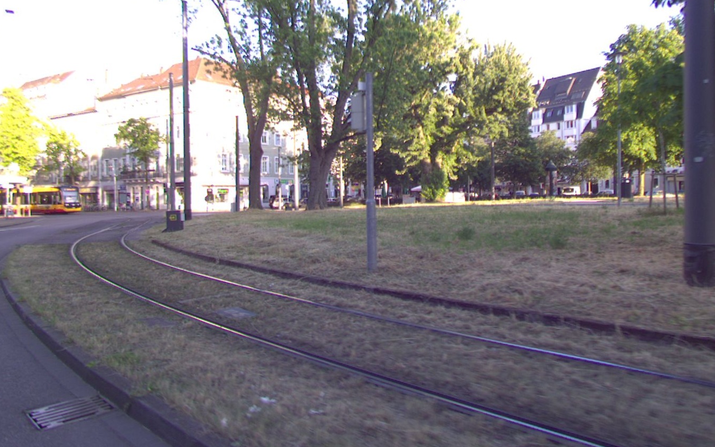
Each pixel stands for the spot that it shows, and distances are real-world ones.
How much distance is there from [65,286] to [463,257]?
6.76m

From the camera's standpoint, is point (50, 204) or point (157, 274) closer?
point (157, 274)

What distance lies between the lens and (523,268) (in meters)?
7.71

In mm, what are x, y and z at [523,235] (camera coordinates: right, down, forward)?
(3813, 273, 11971)

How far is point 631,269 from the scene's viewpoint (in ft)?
23.0

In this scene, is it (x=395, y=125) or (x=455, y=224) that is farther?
(x=395, y=125)

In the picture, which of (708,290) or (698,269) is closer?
(708,290)

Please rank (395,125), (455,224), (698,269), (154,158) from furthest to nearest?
1. (154,158)
2. (395,125)
3. (455,224)
4. (698,269)

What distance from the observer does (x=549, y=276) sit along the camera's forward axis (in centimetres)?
700

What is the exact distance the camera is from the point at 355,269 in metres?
8.84

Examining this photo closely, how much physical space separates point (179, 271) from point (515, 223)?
29.3ft

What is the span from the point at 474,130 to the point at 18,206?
49.7 metres

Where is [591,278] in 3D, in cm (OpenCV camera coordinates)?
(306, 70, 676)

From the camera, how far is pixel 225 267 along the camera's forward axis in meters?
11.2

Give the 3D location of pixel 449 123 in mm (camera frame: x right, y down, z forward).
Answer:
(9001, -9499, 50912)

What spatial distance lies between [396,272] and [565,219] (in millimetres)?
8404

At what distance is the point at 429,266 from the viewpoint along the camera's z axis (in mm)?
8565

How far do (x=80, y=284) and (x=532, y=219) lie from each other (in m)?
11.9

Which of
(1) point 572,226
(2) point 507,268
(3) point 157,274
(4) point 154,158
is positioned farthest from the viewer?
(4) point 154,158

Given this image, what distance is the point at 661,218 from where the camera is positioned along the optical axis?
1292 cm

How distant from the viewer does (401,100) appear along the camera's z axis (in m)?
24.6

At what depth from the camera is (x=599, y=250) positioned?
888 cm

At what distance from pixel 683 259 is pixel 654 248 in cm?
127
